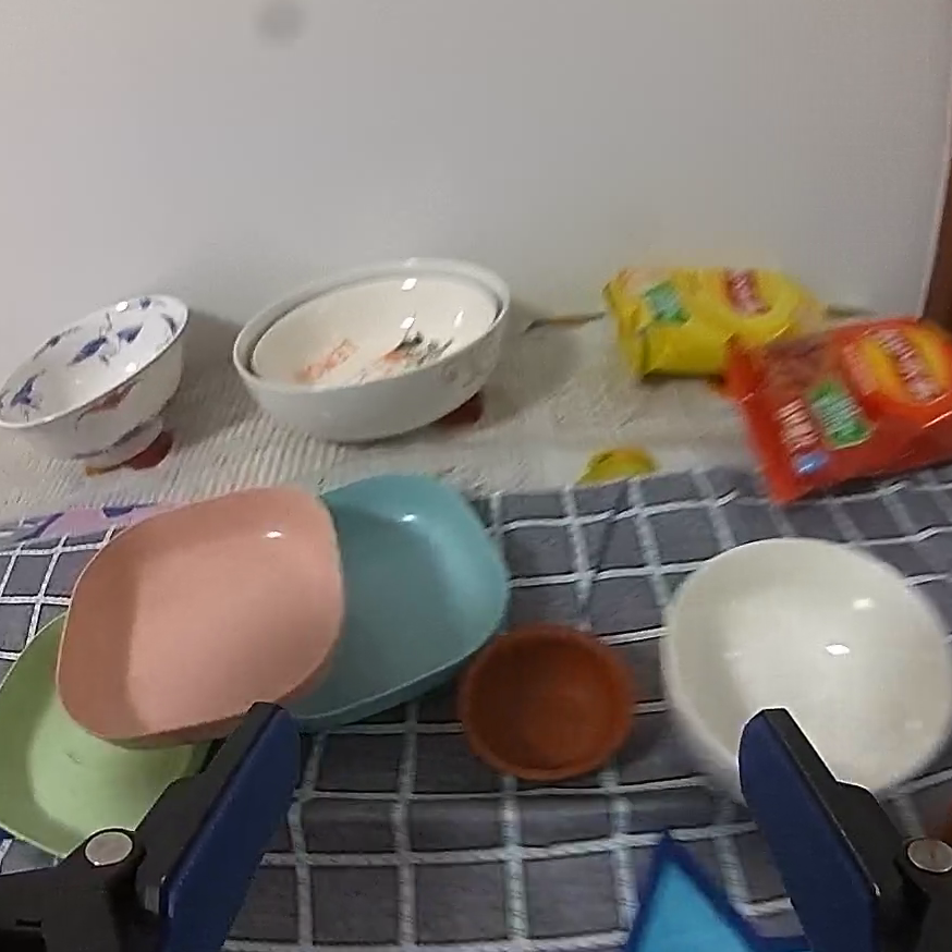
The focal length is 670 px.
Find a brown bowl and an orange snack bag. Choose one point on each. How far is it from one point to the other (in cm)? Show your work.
Brown bowl: at (549, 695), depth: about 29.0 cm
Orange snack bag: at (870, 401), depth: about 36.0 cm
Offset across the image: about 25.0 cm
Depth offset = 36.0 - 29.0 = 7.0 cm
Straight-line distance = sqrt(offset across the image^2 + depth offset^2) = sqrt(25.0^2 + 7.0^2) = 26.0 cm
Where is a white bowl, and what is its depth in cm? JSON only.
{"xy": [810, 657], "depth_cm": 27.4}
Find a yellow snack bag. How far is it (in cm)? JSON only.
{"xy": [707, 314], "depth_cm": 45.0}
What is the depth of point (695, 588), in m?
0.267
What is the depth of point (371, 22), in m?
0.381
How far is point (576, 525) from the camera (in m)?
0.367
